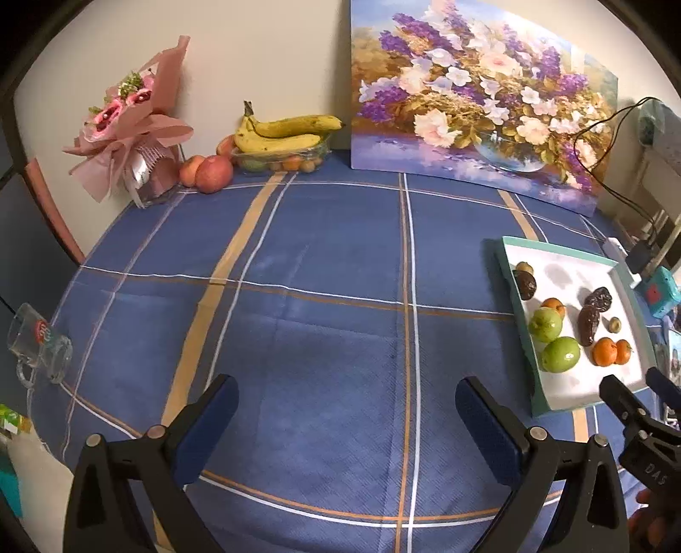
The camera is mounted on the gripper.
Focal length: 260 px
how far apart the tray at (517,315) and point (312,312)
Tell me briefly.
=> Around 230 millimeters.
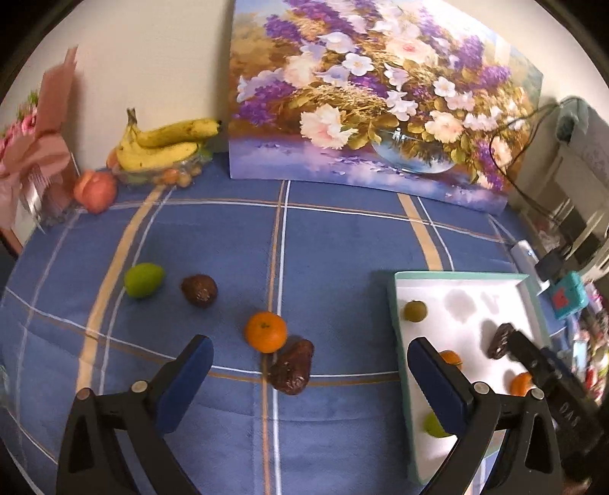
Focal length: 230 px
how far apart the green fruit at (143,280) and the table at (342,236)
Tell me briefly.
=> Around 250 millimeters.
